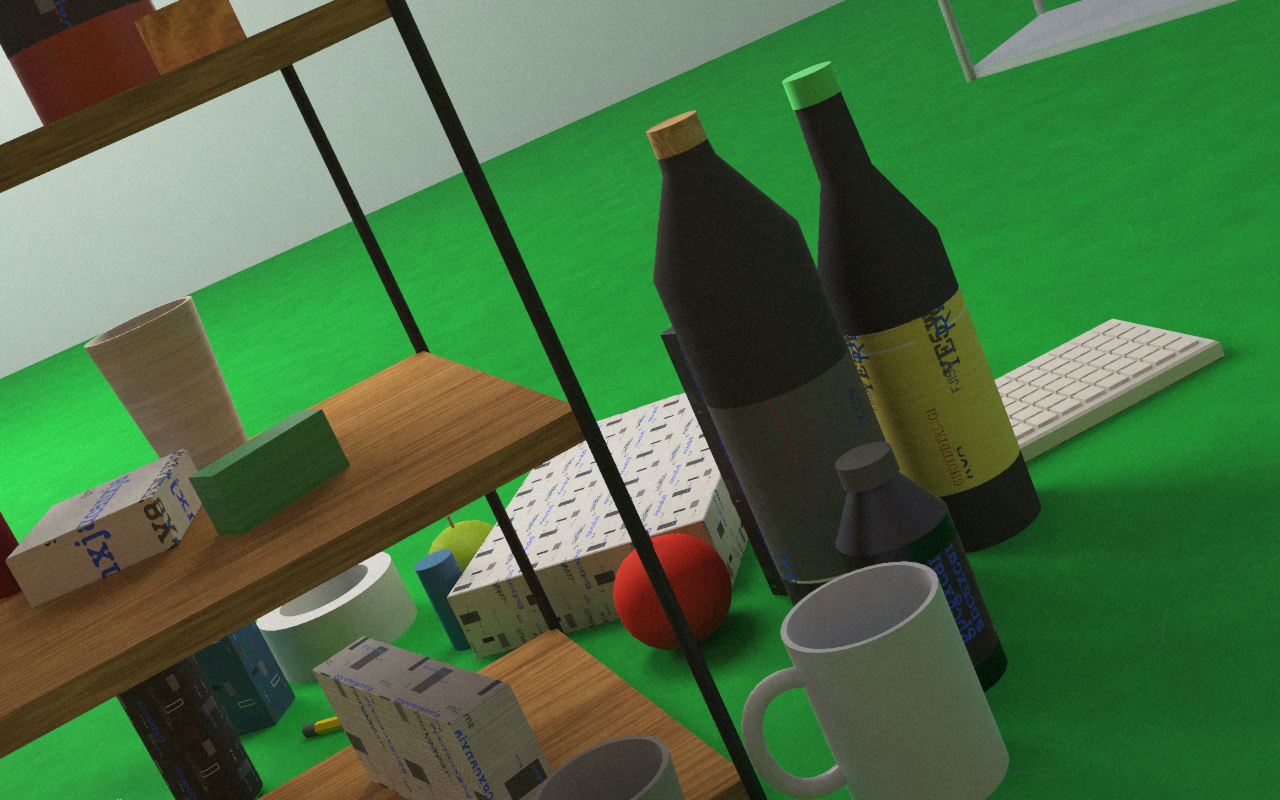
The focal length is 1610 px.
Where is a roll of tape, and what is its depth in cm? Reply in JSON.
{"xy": [340, 619], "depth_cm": 121.2}
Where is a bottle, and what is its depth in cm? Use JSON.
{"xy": [910, 329], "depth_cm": 92.9}
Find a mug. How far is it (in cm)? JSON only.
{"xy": [883, 692], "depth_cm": 71.2}
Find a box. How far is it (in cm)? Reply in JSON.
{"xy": [107, 529], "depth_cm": 81.3}
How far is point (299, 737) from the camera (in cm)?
113.6
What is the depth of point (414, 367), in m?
0.99
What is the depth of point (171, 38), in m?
0.70
